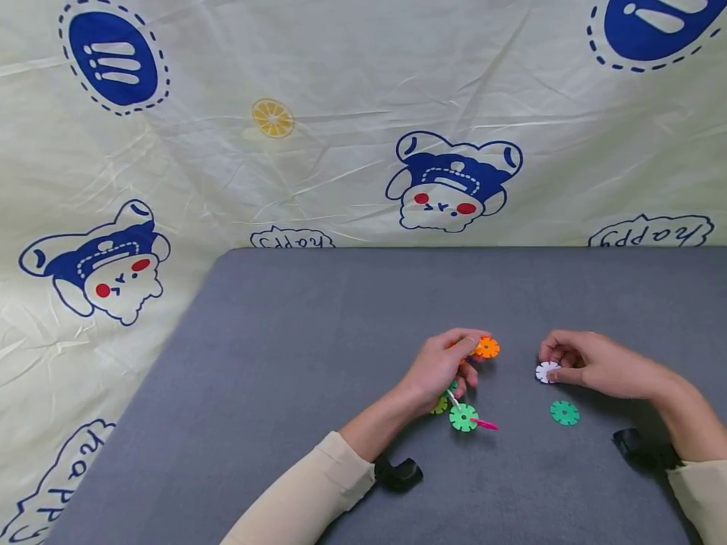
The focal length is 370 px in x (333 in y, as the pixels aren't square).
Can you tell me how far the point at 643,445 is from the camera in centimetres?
39.3

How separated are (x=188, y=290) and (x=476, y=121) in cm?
59.4

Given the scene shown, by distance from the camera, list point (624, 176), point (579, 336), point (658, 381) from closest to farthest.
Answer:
point (658, 381)
point (579, 336)
point (624, 176)

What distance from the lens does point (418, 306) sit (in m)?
0.61

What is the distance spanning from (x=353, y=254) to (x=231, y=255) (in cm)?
26.2

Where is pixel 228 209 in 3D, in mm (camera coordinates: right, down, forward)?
(-255, -131, 701)

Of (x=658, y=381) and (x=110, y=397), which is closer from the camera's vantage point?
(x=658, y=381)

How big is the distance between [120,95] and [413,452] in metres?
0.65

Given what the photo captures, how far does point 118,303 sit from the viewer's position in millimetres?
575

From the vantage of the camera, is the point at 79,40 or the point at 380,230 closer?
the point at 79,40

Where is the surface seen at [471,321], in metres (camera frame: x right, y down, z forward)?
(0.169, 0.085, 0.574)

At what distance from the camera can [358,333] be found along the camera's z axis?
0.59 meters

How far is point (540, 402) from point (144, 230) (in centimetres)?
62.8

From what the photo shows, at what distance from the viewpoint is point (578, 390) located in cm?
47.0

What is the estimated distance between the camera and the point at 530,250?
66.6 centimetres

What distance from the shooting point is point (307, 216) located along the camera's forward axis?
2.265 ft

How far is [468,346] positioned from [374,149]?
0.34 metres

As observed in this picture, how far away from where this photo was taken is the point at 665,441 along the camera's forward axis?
1.233 feet

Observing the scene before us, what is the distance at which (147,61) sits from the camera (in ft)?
1.64

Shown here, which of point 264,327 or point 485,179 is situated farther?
point 264,327

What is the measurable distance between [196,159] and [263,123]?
0.484 feet

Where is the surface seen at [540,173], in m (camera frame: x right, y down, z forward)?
(0.250, -0.155, 0.515)

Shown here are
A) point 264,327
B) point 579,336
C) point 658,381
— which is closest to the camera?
point 658,381
